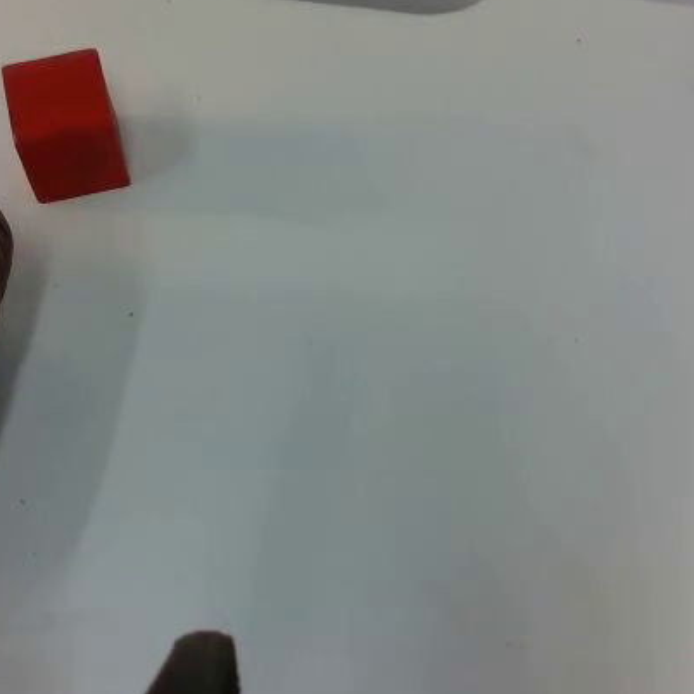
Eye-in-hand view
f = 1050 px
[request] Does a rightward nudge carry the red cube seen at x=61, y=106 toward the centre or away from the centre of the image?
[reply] Toward the centre.
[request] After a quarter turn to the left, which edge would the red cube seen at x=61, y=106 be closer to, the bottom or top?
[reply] Bottom.
